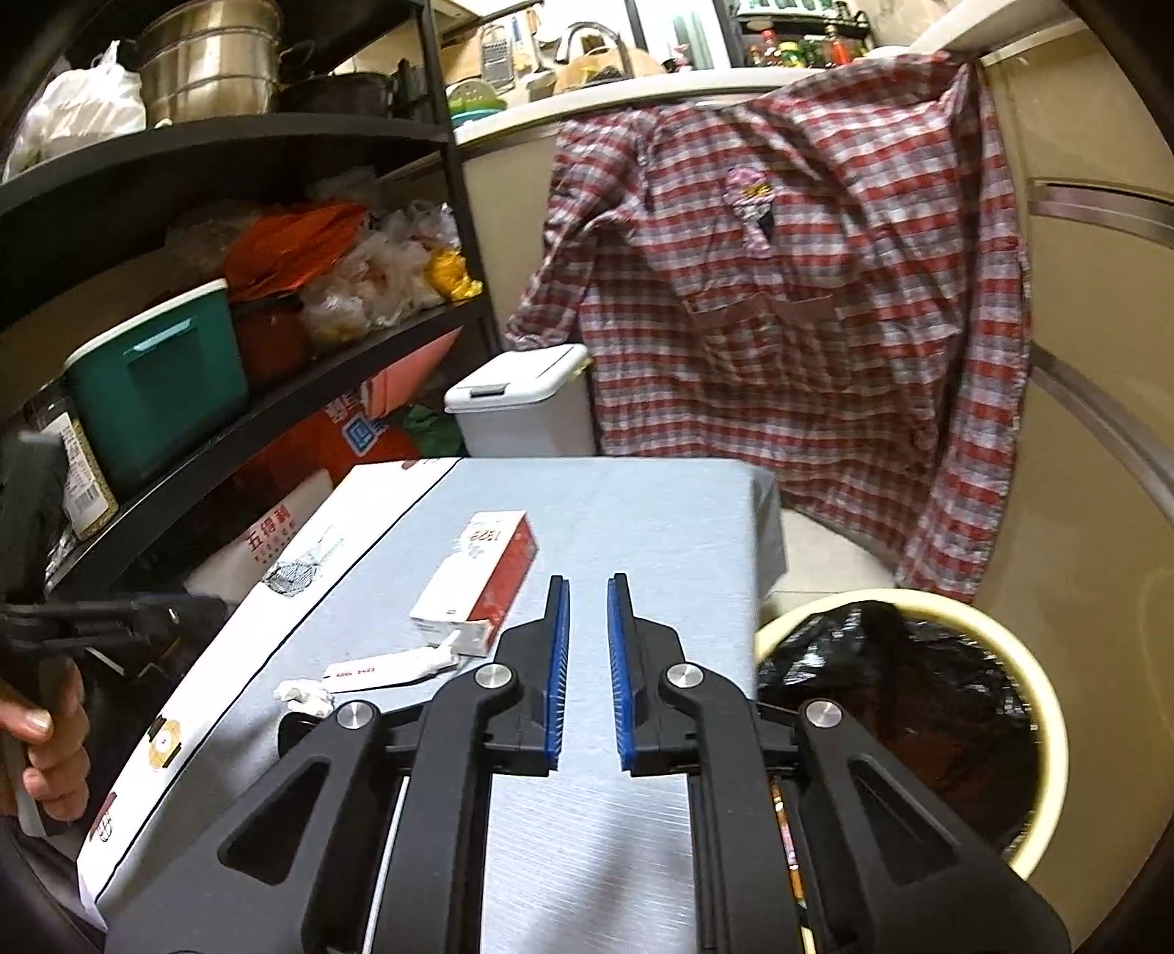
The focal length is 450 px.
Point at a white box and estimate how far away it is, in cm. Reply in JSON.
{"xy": [467, 597], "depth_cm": 28.5}
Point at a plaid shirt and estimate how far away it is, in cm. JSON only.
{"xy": [789, 279], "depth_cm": 58.2}
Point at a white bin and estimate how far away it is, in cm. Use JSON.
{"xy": [523, 405], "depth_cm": 66.4}
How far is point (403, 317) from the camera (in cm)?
75.1
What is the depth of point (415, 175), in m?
0.734
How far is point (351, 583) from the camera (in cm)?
37.6
